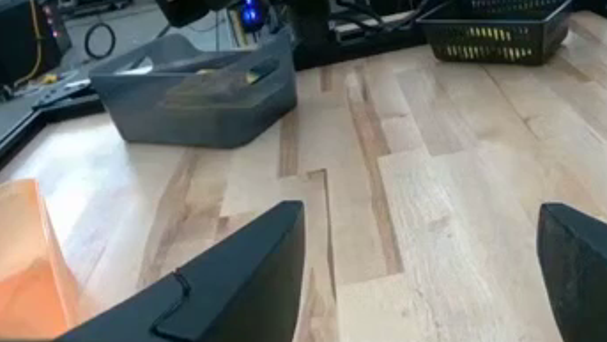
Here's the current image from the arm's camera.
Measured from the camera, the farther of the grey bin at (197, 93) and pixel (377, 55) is pixel (377, 55).
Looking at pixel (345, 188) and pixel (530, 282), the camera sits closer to pixel (530, 282).
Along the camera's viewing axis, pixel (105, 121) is 0.755m out.
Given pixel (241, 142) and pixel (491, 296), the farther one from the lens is pixel (241, 142).
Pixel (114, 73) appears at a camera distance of 0.633m.
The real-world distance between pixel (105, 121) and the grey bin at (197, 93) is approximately 0.218m.
